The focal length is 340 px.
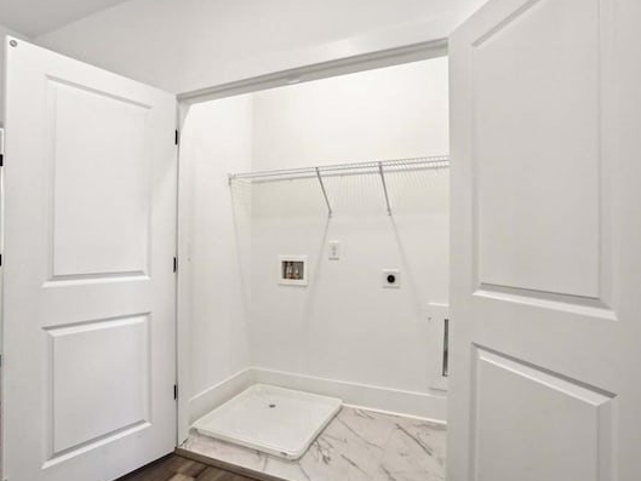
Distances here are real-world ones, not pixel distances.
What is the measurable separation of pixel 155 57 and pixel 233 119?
755 millimetres

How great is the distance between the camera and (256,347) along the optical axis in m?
2.88

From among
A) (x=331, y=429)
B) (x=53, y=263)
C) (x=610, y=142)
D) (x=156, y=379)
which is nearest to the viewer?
(x=610, y=142)

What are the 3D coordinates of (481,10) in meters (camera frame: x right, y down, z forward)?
(0.54, -0.77, 1.14)

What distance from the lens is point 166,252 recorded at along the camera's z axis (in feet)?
6.08

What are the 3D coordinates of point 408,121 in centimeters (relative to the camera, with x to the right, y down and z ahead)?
(62, -84, 241)

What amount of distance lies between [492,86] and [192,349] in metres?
2.15

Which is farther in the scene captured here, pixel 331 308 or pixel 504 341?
pixel 331 308

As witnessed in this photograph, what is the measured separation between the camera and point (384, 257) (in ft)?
8.13

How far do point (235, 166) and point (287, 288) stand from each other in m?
1.07

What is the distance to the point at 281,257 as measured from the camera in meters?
2.80

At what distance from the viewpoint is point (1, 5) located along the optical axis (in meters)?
2.05

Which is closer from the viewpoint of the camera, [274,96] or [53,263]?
[53,263]

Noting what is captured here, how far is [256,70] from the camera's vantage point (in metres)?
1.69

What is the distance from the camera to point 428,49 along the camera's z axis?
54.8 inches

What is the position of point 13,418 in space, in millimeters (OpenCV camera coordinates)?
(-1228, 713, 1354)

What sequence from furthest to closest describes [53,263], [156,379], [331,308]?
[331,308] > [156,379] > [53,263]

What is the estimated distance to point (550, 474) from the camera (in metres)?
0.94

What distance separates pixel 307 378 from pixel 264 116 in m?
2.17

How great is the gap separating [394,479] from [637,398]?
136cm

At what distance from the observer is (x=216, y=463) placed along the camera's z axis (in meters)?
1.79

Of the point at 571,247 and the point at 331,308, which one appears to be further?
the point at 331,308

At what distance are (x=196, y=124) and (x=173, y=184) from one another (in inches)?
23.4
